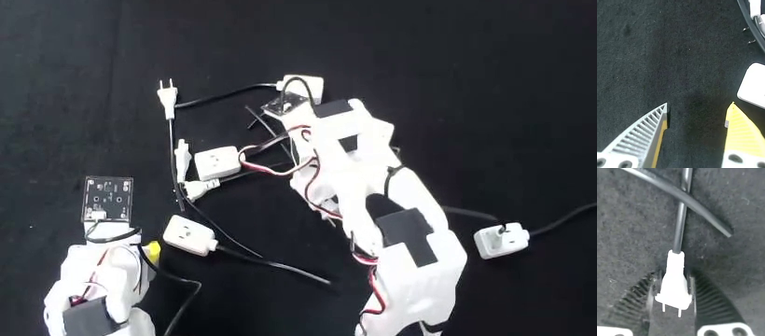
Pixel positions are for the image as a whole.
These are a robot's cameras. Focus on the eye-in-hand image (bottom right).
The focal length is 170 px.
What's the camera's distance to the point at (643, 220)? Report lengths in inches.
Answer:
3.7 inches
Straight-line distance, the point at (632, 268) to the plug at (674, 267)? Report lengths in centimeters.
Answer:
3.0 centimeters
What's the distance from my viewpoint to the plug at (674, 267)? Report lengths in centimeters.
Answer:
10.5 centimeters
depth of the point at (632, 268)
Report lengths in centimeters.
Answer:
11.5 centimeters
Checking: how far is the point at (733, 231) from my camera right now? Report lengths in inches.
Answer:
3.6 inches
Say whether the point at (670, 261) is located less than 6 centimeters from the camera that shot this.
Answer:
no
